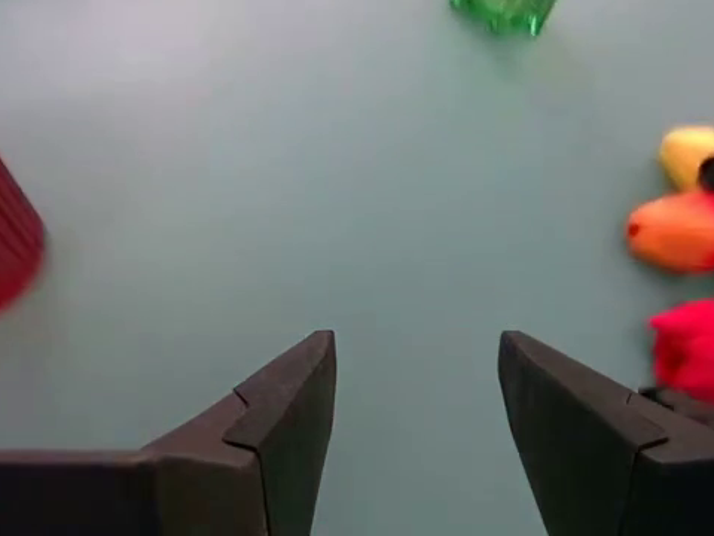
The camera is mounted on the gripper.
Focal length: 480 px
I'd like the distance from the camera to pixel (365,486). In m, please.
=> 0.153 m
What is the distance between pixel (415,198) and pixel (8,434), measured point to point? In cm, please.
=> 16.3 cm
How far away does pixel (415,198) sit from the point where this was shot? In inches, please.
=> 8.3 in
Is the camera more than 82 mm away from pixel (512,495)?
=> yep
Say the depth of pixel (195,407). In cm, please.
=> 15.3 cm
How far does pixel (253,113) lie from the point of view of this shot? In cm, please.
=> 21.2 cm
